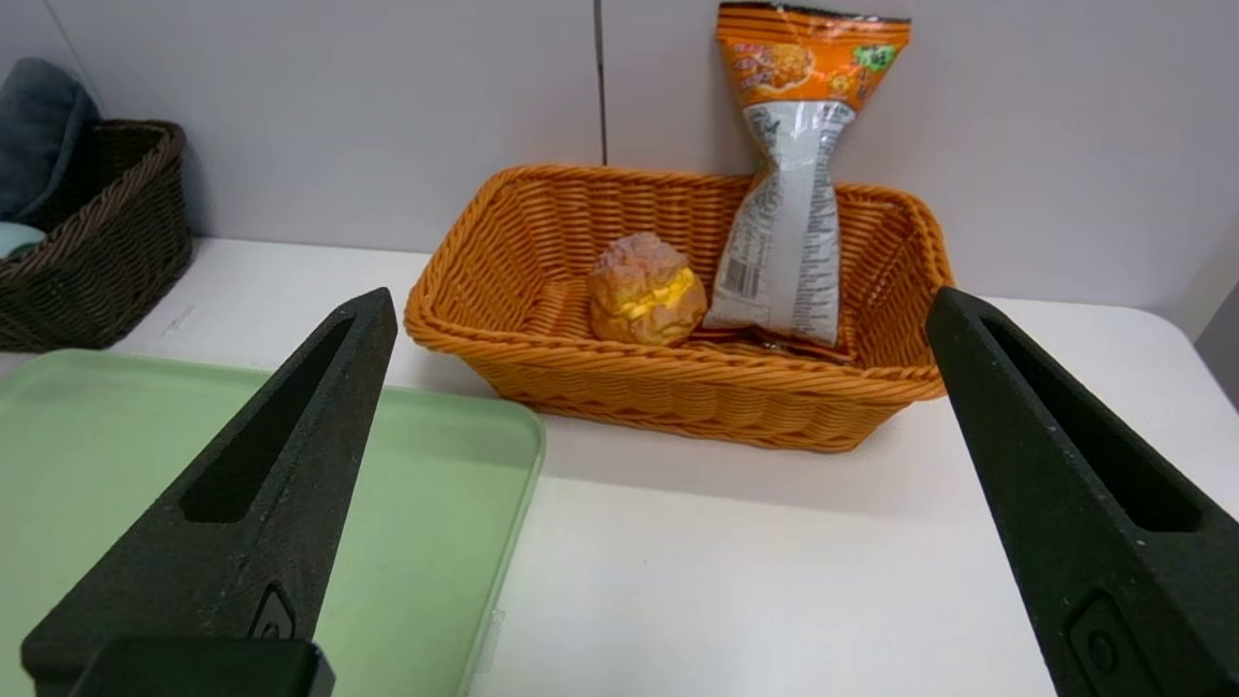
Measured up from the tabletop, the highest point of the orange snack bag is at 197 millimeters.
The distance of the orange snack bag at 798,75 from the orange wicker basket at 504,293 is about 229 millimeters.
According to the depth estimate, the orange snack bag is 388 millimeters from the camera.
